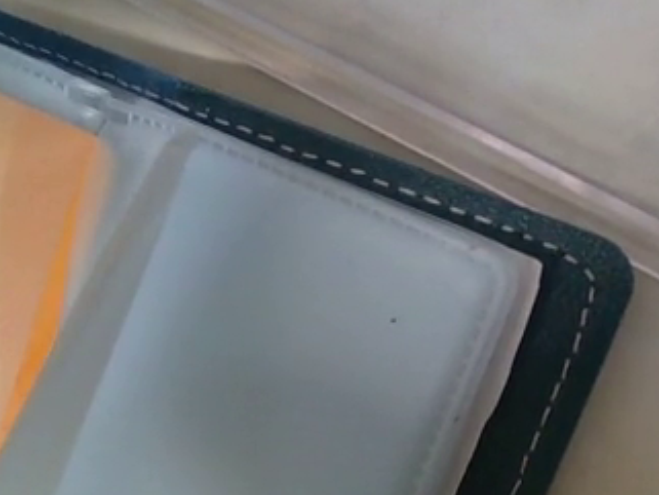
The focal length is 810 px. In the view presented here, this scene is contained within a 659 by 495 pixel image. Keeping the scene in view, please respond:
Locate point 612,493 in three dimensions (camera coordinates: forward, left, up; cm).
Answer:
(8.6, -3.2, -2.8)

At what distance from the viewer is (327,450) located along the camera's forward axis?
9.1 cm

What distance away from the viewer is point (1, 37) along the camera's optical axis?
0.118m

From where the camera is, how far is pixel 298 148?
9.8cm

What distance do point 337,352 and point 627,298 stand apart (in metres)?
0.033

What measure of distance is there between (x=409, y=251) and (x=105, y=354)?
1.61 inches

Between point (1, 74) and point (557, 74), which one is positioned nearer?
point (557, 74)

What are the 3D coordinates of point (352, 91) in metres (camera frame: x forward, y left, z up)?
(0.100, -0.003, 0.019)

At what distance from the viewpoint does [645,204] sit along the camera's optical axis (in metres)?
0.085

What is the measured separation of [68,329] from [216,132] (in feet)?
0.102

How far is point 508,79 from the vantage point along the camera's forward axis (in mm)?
92

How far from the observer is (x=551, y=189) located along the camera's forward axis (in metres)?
0.090

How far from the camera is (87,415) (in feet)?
0.337

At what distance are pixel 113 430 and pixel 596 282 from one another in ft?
0.200

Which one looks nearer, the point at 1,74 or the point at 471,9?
the point at 471,9

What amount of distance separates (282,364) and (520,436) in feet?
0.093

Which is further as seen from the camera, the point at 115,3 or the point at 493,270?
the point at 115,3

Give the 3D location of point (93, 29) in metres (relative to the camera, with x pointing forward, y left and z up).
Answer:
(0.115, 0.032, 0.029)

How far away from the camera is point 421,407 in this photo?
0.288ft

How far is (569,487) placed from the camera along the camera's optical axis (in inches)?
3.47
